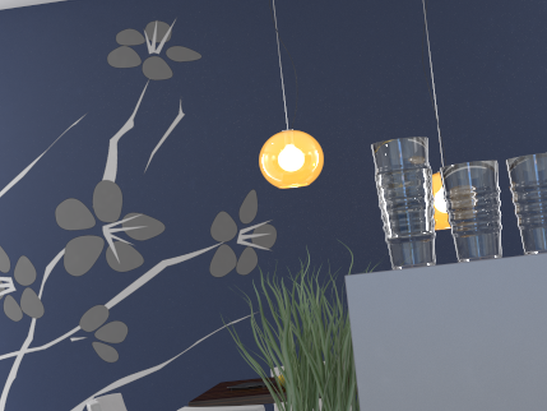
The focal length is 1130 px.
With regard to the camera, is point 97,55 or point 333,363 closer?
point 333,363

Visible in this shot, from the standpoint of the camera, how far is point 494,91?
25.3 ft

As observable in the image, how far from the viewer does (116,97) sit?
7.96m

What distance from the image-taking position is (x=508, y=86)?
769 cm

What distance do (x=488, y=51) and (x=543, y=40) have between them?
1.21 feet

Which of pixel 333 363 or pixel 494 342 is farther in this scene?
pixel 333 363

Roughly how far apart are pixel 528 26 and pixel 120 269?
128 inches

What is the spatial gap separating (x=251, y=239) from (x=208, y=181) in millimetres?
501

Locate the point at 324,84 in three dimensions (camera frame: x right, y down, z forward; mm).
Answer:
(350, -827, 7816)

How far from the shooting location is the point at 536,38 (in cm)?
770

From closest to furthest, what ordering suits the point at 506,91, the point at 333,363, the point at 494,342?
the point at 494,342, the point at 333,363, the point at 506,91

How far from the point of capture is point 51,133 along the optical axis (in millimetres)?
7987

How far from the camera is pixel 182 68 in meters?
7.93

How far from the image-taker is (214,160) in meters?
7.86

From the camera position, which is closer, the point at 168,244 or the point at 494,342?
the point at 494,342

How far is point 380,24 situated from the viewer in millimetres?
7807

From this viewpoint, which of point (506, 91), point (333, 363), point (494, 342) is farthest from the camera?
point (506, 91)

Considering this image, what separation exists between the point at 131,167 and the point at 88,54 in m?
0.87

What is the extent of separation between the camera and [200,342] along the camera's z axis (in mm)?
7785

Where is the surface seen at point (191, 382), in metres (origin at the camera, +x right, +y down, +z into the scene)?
(-0.56, 1.22, 7.78)

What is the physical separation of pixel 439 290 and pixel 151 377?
6631 millimetres

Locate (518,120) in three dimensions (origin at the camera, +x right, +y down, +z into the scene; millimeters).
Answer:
(1648, -569, 7671)

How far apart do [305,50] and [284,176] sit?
195 centimetres
